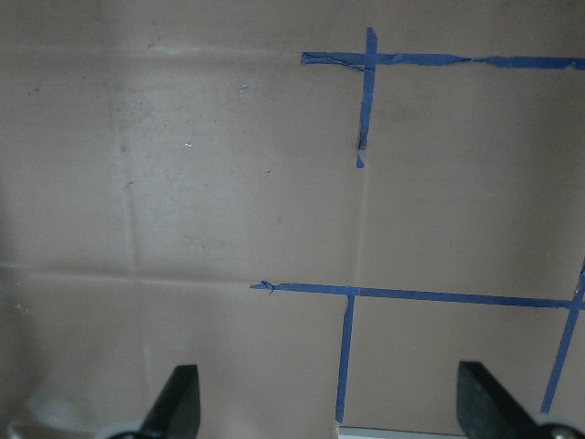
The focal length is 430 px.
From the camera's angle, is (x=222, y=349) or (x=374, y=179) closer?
(x=374, y=179)

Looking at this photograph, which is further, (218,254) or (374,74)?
(218,254)

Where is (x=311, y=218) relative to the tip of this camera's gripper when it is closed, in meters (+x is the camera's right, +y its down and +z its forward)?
(0.006, -0.059, 0.287)

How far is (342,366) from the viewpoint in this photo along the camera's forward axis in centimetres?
50.7

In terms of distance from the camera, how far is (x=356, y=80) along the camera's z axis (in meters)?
0.40

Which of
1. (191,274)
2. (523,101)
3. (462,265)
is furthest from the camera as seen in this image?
(191,274)

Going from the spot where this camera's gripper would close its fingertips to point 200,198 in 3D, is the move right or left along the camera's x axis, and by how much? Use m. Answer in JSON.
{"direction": "left", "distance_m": 0.111}

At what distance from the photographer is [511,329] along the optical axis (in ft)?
1.55

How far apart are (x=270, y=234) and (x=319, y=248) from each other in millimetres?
55

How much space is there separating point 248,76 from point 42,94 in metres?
0.21

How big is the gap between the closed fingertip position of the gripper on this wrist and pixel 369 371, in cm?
37.6

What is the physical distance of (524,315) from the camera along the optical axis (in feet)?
1.52

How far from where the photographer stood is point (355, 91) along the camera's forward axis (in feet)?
1.32

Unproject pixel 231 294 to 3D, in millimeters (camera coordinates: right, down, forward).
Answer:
(-72, 85, 487)

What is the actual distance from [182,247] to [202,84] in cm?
17.6

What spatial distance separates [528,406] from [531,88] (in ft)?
1.21

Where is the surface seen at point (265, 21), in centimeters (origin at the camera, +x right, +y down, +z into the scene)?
(-2.6, -18.1, 38.8)

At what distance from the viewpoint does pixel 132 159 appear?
44.2cm

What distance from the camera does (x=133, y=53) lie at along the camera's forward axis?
1.333 feet

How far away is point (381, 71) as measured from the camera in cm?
39.4

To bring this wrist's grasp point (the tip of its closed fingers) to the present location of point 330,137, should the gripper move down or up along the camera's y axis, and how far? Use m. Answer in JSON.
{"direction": "up", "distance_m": 0.138}

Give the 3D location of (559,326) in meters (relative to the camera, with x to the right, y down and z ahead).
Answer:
(0.292, 0.117, 0.465)

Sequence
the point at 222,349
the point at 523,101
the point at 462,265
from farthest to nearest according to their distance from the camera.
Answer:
the point at 222,349, the point at 462,265, the point at 523,101

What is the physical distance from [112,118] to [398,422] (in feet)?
1.58

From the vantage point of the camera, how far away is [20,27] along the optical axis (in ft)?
1.33

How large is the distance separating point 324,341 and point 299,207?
0.17m
